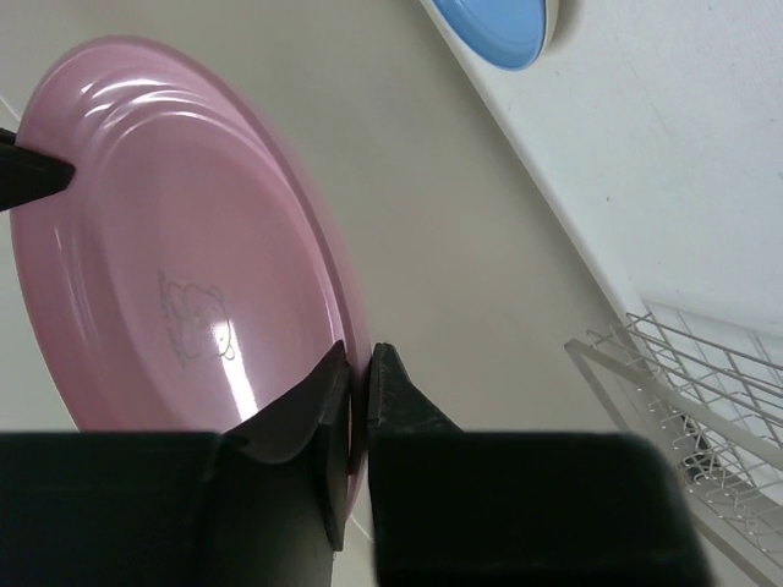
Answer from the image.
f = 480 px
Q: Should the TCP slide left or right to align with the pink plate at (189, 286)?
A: Left.
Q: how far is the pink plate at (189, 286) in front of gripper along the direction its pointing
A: Approx. 4.6 cm.
